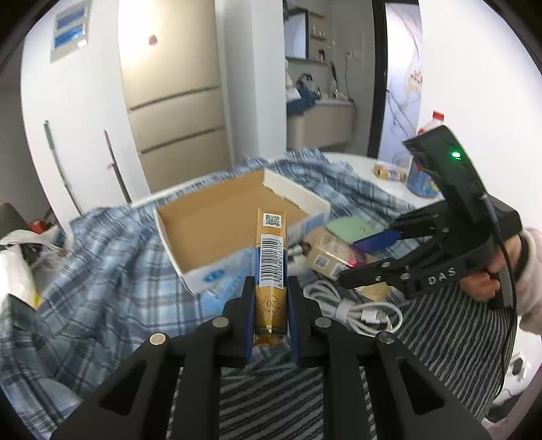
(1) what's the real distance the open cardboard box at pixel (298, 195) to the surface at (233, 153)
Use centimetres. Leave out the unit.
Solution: 156
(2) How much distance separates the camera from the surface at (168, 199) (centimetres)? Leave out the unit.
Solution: 42
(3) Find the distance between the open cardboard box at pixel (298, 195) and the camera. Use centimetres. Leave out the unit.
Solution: 37
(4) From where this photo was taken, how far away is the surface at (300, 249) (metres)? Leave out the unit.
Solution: 0.27
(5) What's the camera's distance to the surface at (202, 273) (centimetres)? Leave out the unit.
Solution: 22
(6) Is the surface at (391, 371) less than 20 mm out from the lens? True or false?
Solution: false
